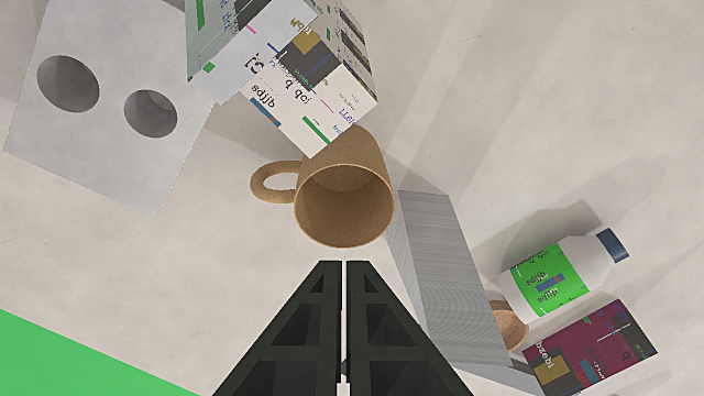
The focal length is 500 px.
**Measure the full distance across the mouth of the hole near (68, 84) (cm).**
3.8

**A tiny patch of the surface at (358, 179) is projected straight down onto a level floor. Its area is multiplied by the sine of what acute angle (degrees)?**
89

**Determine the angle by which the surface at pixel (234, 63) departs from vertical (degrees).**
71

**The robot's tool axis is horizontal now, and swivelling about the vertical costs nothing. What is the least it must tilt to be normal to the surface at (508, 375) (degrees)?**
90

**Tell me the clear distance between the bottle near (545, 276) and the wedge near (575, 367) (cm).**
7.6

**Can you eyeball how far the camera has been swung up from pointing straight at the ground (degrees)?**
32

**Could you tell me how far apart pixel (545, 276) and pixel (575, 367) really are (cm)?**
14.2

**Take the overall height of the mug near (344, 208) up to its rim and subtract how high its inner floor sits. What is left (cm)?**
7.4

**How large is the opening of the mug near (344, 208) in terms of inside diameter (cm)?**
7.0

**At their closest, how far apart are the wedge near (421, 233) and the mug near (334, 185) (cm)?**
2.3

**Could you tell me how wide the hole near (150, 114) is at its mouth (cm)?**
3.4

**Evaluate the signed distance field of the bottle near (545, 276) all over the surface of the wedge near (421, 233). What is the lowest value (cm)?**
6.7

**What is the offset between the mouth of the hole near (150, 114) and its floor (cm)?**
4.8

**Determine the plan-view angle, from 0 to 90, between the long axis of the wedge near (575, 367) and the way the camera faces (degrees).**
52

